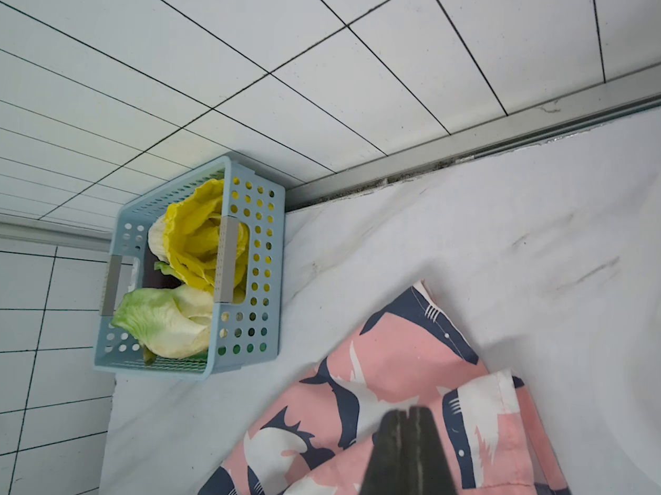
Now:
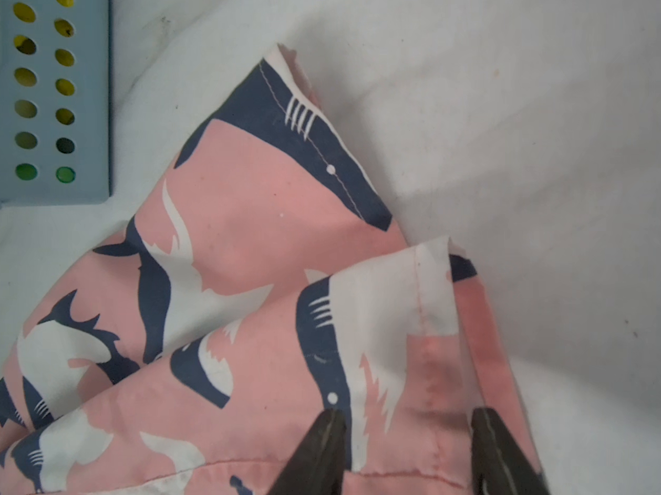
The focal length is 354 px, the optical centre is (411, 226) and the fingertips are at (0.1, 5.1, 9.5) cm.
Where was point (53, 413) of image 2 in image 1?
[265, 489]
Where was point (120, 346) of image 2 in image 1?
[314, 441]
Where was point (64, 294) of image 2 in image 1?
[280, 409]
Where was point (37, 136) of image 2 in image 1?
[255, 329]
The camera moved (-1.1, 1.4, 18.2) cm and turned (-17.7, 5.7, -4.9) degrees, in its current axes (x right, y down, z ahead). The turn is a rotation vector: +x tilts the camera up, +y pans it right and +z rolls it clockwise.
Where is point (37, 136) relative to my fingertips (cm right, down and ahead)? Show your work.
Same point in image 1: (255, 329)
Lens distortion: small
With the camera's turn undone = (255, 329) rotated by (17.7, -5.7, 4.9) degrees = (213, 204)
Parallax in x = 213 - 37 = 176 px
Pixels from centre = 213 - 411 = -198 px
Depth = (focal length × move right - pixels from centre × move ahead) / parallax = (354 × (-1.1) - (-198) × 18.2) / 176 = (-389.4 - (-3603.6)) / 176 = 3214.2 / 176 = 18.3 cm
Right of the camera ≈ -19.4 cm
Down from the camera ≈ -4.4 cm
Offset = (right, down, depth) - fingertips = (-19.4, -4.4, 18.3) - (0.1, 5.1, 9.5) = (-19.5, -9.5, 8.8) cm
Would the fingertips close on that exact spot? no
